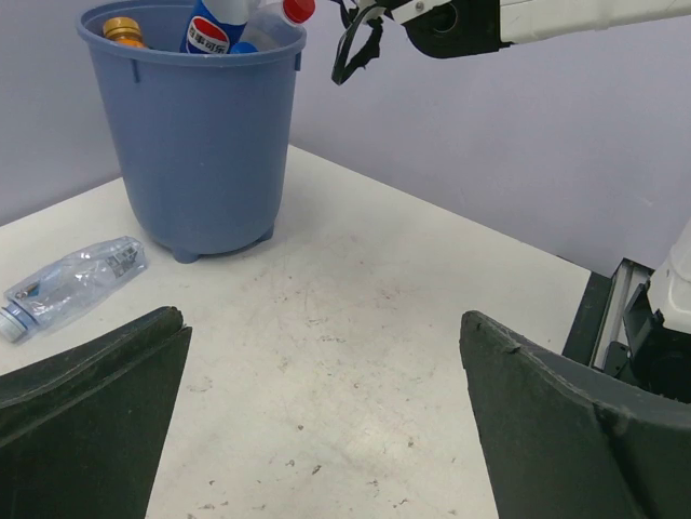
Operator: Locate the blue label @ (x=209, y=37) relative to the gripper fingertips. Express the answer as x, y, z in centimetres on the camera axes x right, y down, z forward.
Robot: (-12.2, -24.6, 31.7)
